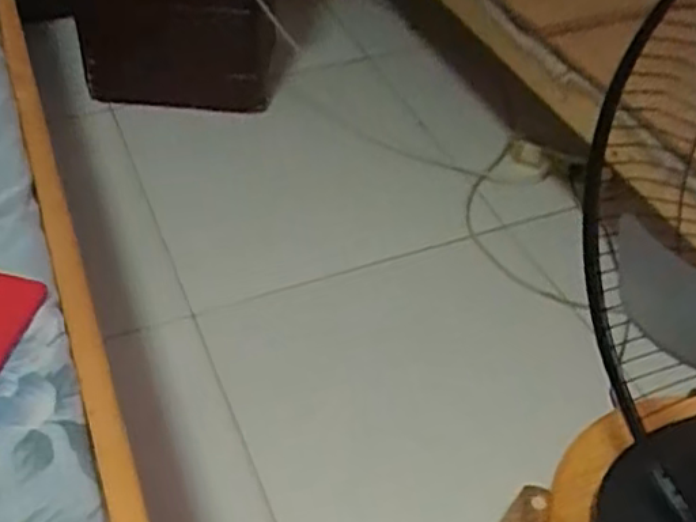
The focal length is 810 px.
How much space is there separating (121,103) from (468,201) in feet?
2.78

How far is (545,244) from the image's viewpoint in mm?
1535

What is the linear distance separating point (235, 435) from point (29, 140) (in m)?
0.64

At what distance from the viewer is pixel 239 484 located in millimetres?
1467

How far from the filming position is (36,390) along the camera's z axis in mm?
743

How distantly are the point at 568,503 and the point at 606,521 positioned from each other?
0.096 feet

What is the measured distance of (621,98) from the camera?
20.25 inches

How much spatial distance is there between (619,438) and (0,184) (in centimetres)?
74.7

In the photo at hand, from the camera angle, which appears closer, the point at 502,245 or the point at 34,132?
the point at 34,132

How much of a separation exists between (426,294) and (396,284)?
0.06 meters

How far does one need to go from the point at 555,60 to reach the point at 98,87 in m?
1.11

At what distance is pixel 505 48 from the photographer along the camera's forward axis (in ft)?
3.73

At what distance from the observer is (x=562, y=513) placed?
2.030 feet

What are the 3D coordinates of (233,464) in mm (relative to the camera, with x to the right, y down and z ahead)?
(-205, 363, 1450)

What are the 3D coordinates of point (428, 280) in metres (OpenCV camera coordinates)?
(0.140, 0.034, 1.417)

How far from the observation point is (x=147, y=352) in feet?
4.49

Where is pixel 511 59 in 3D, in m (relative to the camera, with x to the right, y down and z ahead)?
(0.227, -0.280, 1.136)

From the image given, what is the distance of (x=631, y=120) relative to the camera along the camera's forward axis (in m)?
0.53

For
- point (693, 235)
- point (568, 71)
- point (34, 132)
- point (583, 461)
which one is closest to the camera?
point (693, 235)

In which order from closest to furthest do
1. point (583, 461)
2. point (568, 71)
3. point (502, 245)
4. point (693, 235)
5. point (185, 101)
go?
point (693, 235)
point (583, 461)
point (568, 71)
point (502, 245)
point (185, 101)

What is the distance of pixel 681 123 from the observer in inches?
21.79

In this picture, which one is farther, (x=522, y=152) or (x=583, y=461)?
(x=522, y=152)

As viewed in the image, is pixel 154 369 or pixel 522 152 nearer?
pixel 154 369
